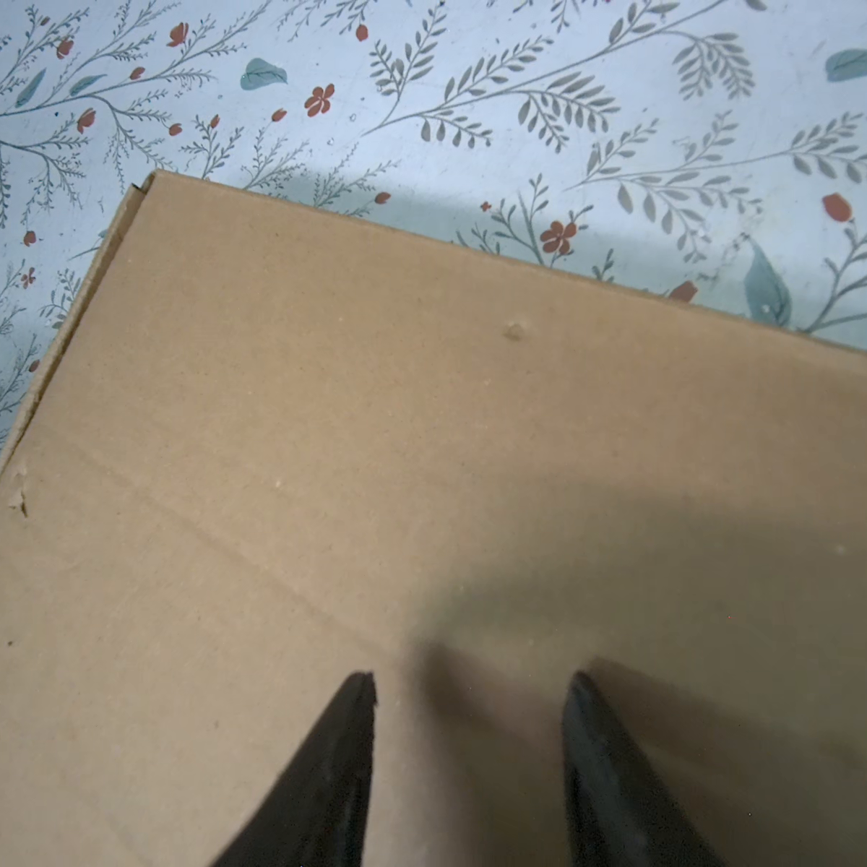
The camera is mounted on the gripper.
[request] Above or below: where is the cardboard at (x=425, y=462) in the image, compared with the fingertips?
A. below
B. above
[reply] B
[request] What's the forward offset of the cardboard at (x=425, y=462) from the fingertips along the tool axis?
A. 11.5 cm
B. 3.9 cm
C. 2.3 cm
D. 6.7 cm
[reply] B
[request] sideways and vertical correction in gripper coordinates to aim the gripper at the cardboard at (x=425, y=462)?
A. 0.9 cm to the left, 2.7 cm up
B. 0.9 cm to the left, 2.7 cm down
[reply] A
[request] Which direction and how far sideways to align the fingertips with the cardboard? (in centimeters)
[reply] 0.9 cm to the left.
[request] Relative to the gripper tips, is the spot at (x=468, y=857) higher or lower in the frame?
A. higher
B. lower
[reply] B
